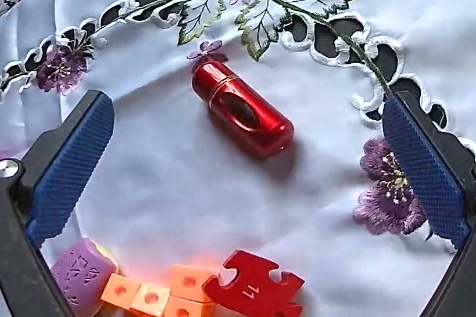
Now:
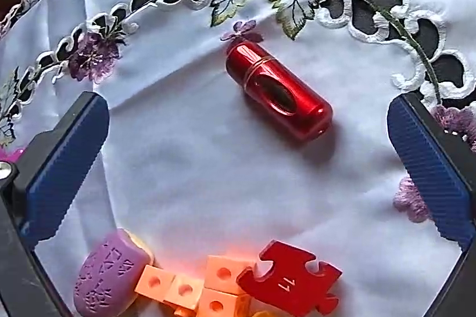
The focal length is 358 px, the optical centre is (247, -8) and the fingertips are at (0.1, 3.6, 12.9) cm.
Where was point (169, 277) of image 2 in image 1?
[135, 285]
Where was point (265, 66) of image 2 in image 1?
[230, 84]
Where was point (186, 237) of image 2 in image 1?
[151, 246]
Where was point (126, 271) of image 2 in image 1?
[92, 279]
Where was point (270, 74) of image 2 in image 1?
[234, 91]
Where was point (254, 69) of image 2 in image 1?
[220, 87]
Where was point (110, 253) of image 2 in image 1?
[76, 261]
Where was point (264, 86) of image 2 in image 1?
[228, 103]
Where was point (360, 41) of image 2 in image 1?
[321, 64]
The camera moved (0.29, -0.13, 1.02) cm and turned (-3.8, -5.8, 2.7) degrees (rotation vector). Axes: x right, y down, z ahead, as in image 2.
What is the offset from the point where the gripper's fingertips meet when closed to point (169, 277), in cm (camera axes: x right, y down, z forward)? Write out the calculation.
Same point in image 1: (135, 285)
Lens distortion: too large to triangulate
Estimated depth ≈ 14.2 cm
Right of the camera ≈ -4.2 cm
Down from the camera ≈ 15.2 cm
Offset = (right, down, depth) - fingertips = (-4.2, 15.2, 14.2) - (0.1, 3.6, 12.9) = (-4.3, 11.6, 1.3) cm
Between the fingers? no
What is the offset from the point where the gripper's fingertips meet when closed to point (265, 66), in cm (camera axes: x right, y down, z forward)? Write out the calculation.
Same point in image 1: (230, 84)
Lens distortion: small
With the camera's turn undone = (230, 84) rotated by (3.8, 5.8, -2.7) degrees = (270, 59)
Shift in y = 59 - 66 = -7 px, too small to triangulate
Estimated depth ≈ 19.4 cm
Right of the camera = (x - centre x) * depth / focal length = (265 - 247) * 19.4 / 358 = 1.0 cm
Down from the camera = (y - centre y) * depth / focal length = (66 - (-8)) * 19.4 / 358 = 4.0 cm
Offset = (right, down, depth) - fingertips = (1.0, 4.0, 19.4) - (0.1, 3.6, 12.9) = (0.9, 0.4, 6.5) cm
Between the fingers? no
